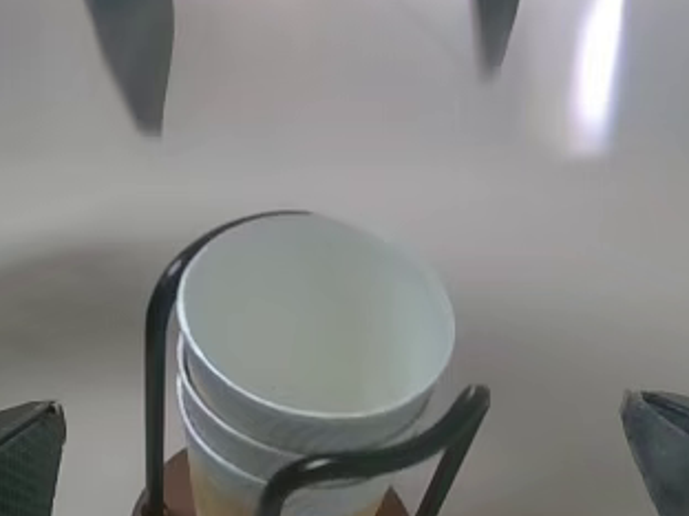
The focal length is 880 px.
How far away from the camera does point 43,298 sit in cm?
37.1

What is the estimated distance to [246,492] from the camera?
0.745 feet

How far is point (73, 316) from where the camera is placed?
1.203ft

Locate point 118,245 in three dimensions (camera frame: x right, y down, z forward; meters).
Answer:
(-0.105, -0.006, 0.401)

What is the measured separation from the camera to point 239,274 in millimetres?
240

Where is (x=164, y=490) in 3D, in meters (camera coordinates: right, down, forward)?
(-0.064, 0.083, 0.300)

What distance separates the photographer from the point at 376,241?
9.75 inches

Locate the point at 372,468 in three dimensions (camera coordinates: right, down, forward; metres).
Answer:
(0.006, 0.047, 0.191)

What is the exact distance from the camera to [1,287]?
37.1cm

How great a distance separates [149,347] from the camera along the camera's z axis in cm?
24.0

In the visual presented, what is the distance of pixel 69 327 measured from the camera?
1.185 ft

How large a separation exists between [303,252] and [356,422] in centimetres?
6.0

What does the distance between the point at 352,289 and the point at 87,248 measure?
0.629ft

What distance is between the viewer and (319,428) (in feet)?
0.682
